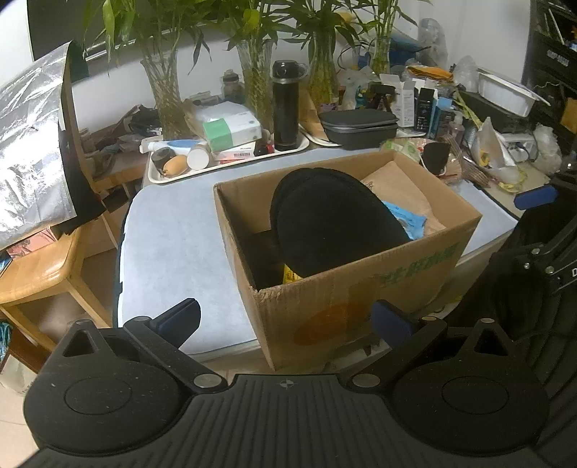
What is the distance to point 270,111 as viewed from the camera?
72.3 cm

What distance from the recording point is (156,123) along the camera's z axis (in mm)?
850

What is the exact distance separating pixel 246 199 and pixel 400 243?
0.181 meters

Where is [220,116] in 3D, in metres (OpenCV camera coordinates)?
(-0.178, -0.334, 0.661)

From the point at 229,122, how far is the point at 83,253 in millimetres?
509

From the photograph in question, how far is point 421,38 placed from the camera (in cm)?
104.0

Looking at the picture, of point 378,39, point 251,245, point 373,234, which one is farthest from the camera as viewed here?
point 378,39

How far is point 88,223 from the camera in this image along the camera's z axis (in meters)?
0.591

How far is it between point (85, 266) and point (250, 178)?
1159 mm

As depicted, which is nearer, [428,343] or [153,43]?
[428,343]

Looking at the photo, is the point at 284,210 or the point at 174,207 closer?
the point at 284,210

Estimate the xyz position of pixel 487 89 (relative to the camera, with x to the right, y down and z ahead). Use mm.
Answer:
(659, -487, 577)

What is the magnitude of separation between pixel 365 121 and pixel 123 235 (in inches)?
25.45

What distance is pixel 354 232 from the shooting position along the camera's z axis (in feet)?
0.738

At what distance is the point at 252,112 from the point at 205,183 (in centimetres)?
28.6

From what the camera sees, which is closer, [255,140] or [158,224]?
[158,224]

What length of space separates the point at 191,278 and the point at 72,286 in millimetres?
371

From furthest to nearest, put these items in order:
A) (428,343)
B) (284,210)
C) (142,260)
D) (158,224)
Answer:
1. (158,224)
2. (142,260)
3. (284,210)
4. (428,343)

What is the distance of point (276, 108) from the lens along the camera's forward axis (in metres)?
0.606

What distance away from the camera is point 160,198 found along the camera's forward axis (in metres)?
0.554

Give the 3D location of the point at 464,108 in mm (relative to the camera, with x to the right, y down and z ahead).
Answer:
(575, -420, 639)

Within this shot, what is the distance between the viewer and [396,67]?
84.5cm

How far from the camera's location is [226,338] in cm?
33.2
